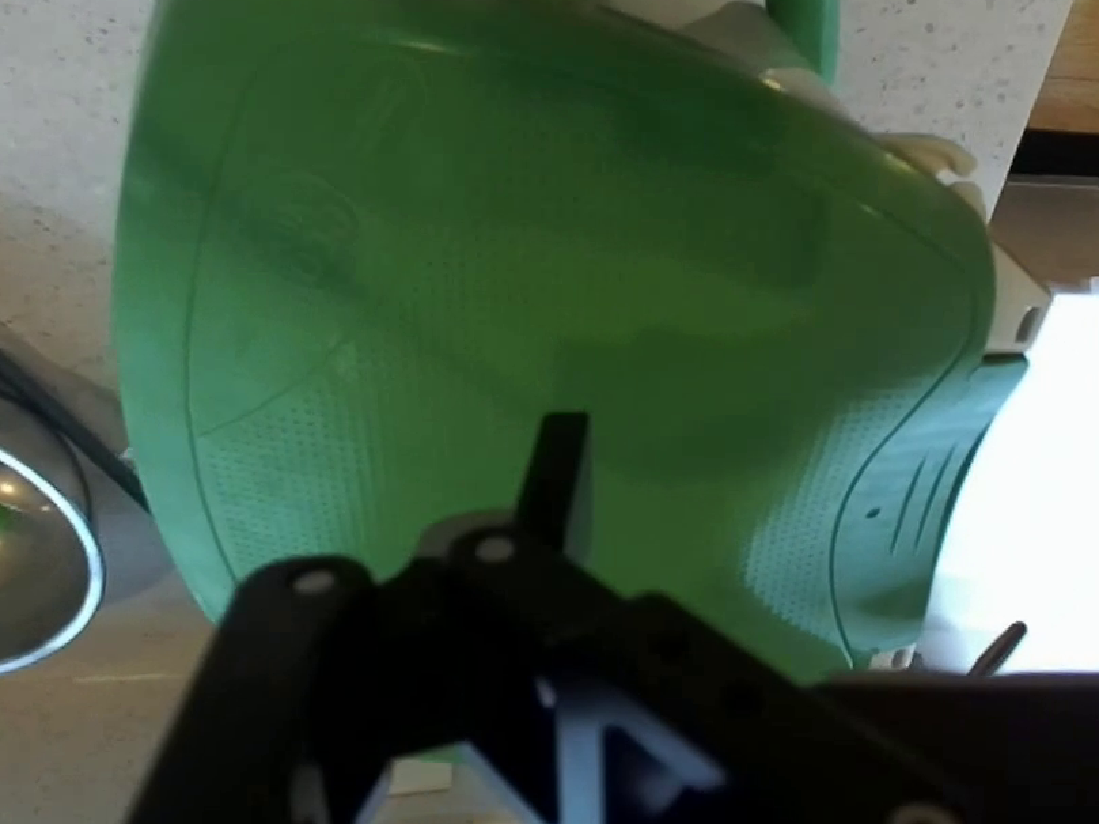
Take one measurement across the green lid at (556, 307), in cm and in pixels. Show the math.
Actual size ≈ 18.9 cm
Opposite edges: (117, 261), (980, 352)
Size in pixels = √((980 - 117)² + (352 - 261)²) = 868 px
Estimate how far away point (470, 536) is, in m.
0.115
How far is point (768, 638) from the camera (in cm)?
29.2
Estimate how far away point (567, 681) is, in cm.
9.3
